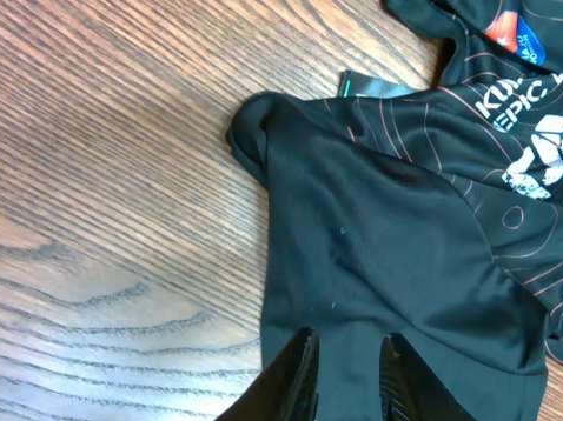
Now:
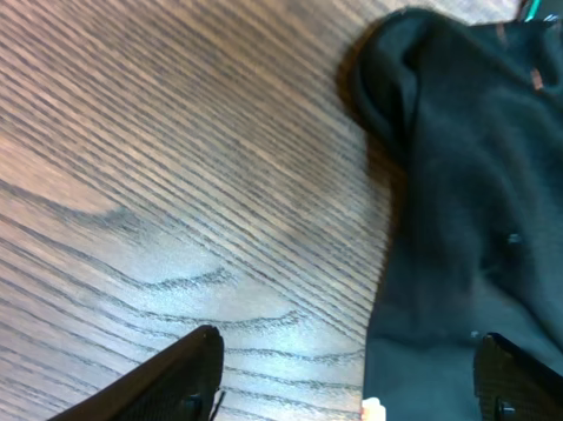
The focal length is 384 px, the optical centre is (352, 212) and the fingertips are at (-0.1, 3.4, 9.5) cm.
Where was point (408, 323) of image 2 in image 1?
[287, 306]
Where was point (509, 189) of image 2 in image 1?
[332, 199]
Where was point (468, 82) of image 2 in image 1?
[298, 135]
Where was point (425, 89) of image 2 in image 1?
[271, 141]
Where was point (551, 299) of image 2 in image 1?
[384, 275]
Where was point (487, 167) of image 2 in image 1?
[314, 185]
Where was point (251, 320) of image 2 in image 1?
[166, 324]
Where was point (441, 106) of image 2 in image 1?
[281, 150]
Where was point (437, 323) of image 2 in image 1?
[307, 302]
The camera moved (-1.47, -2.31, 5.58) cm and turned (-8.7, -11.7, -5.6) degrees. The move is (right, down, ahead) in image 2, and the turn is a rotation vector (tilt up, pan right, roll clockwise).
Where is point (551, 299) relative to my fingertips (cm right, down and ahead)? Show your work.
Same point in image 1: (384, 275)
Lens distortion: small
Corrected for the turn = (384, 275) rotated by (8.7, 11.7, 5.6) degrees = (461, 224)
Shift in x = 461 - 551 = -90 px
Pixels from centre = 461 - 352 = 109 px
Depth = (focal length × move right - pixels from centre × move ahead) / shift = (384 × (-1.47) - 109 × 5.58) / (-90) = (-564.48 - 608.22) / (-90) = -1172.7 / (-90) = 13.0 cm
Right of the camera = (x - centre x) × depth / focal length = (551 - 352) × 13.0 / 384 = 6.7 cm
Down from the camera = (y - centre y) × depth / focal length = (299 - 212) × 13.0 / 384 = 2.9 cm
Offset = (right, down, depth) - fingertips = (6.7, 2.9, 13.0) - (-0.1, 3.4, 9.5) = (6.8, -0.5, 3.5) cm
If I closed now, would that point be between the fingertips? no
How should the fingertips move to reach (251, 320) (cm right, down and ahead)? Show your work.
Same point in image 1: (166, 324)
Lens distortion: small
Corrected for the turn = (166, 324) rotated by (8.7, 11.7, 5.6) degrees = (253, 244)
Shift in y = 244 - 320 = -76 px
Pixels from centre = 244 - 212 = 32 px
Depth = (focal length × move down - pixels from centre × move ahead) / shift = (384 × (-2.31) - 32 × 5.58) / (-76) = (-887.04 - 178.56) / (-76) = -1065.6 / (-76) = 14.0 cm
Right of the camera = (x - centre x) × depth / focal length = (251 - 352) × 14.0 / 384 = -3.7 cm
Down from the camera = (y - centre y) × depth / focal length = (320 - 212) × 14.0 / 384 = 3.9 cm
Offset = (right, down, depth) - fingertips = (-3.7, 3.9, 14.0) - (-0.1, 3.4, 9.5) = (-3.6, 0.5, 4.5) cm
If I closed now, would that point be between the fingertips? no
